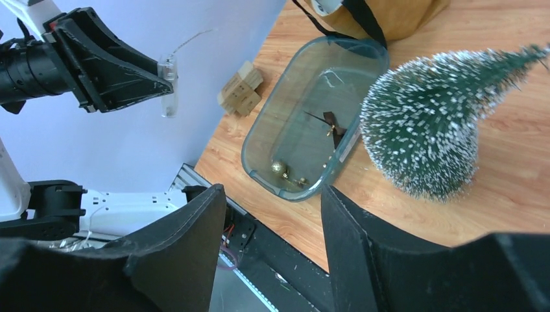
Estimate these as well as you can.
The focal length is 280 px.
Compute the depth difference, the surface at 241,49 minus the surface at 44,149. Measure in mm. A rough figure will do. 255
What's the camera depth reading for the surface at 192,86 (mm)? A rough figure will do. 868
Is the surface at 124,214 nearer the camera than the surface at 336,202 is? No
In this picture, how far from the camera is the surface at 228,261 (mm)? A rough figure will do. 670
